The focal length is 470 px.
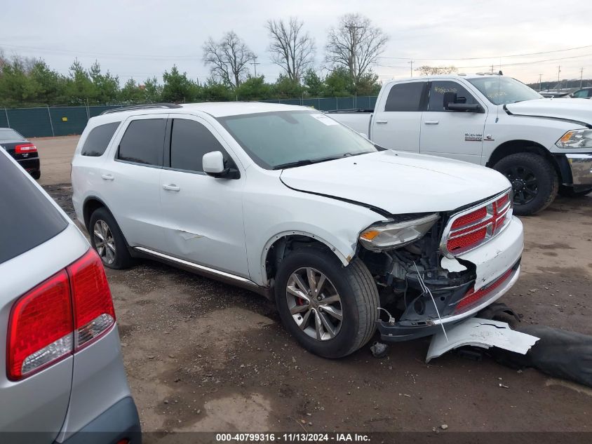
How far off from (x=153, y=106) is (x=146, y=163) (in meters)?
0.66

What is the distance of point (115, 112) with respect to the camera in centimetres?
527

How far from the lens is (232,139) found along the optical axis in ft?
12.5

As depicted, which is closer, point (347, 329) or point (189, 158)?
point (347, 329)

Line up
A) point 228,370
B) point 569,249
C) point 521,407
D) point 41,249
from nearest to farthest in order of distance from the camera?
point 41,249, point 521,407, point 228,370, point 569,249

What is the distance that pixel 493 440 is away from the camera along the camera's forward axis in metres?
2.50

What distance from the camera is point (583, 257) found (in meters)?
5.11

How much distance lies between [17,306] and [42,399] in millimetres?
298

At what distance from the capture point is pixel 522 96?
7.51 m

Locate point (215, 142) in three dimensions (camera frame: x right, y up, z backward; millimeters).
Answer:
(-670, 667, -3916)

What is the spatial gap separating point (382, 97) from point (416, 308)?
5873 millimetres

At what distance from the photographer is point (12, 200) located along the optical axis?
1604 mm

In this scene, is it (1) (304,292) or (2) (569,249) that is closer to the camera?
(1) (304,292)

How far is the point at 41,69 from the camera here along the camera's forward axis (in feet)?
132

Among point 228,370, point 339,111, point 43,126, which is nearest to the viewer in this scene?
point 228,370

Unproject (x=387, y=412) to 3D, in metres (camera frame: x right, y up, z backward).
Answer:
(0.54, -1.12, -2.78)

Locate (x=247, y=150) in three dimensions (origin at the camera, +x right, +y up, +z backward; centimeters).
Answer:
(-39, 57, -376)

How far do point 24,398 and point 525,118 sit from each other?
6.99 meters

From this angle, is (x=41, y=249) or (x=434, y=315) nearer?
(x=41, y=249)

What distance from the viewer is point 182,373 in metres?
3.25

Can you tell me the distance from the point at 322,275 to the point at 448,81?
555 centimetres

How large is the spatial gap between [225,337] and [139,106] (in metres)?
2.84

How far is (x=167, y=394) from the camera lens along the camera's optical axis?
3026 millimetres
